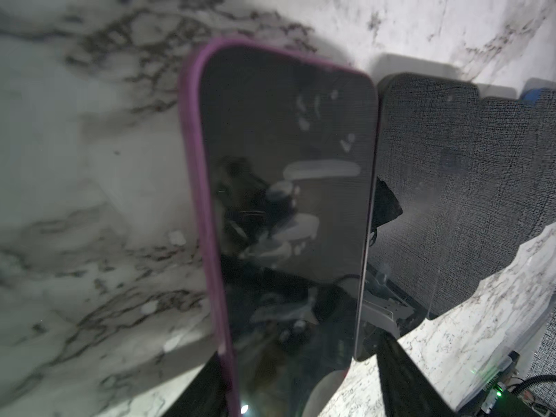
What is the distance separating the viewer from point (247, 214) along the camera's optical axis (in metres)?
0.073

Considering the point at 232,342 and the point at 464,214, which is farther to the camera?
the point at 464,214

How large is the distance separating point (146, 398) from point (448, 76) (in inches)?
7.32

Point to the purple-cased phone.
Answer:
(287, 188)

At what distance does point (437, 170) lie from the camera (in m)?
0.111

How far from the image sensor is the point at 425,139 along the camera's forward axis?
10.1cm

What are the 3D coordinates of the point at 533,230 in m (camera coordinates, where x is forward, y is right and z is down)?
(0.210, 0.269, 0.022)

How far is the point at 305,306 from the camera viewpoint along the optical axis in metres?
0.094

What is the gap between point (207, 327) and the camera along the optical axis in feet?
0.304

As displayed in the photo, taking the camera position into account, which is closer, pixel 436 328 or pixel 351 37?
pixel 351 37

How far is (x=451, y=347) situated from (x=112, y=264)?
0.960 feet

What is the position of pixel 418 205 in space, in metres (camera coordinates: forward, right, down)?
(0.112, 0.073, -0.002)

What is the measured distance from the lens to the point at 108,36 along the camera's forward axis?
61mm

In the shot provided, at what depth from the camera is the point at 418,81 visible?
9.0 centimetres

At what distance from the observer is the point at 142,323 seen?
8.2 cm

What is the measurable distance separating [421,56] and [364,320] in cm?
12.4

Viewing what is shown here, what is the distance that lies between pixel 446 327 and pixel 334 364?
15.5 centimetres

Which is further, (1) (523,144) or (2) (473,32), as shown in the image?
(1) (523,144)
